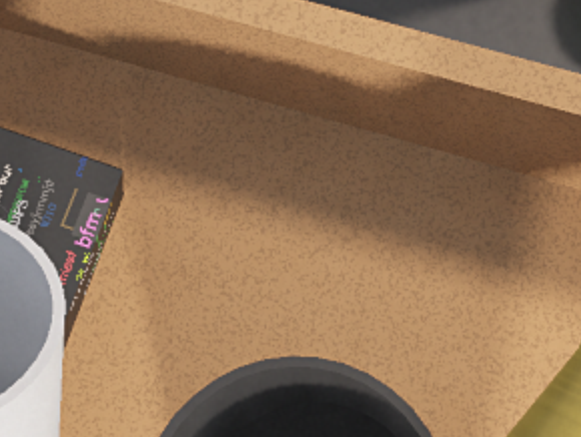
The depth of the surface at (285,35) is 0.381 m.
The surface at (407,263) appears at a camera distance of 0.430 m.
The surface at (513,285) has a depth from the camera of 0.425 m.
The distance from the surface at (285,35) to the surface at (441,331) is 0.124 m.
Between the surface at (513,285) and the surface at (283,159), the distance is 0.100 m.
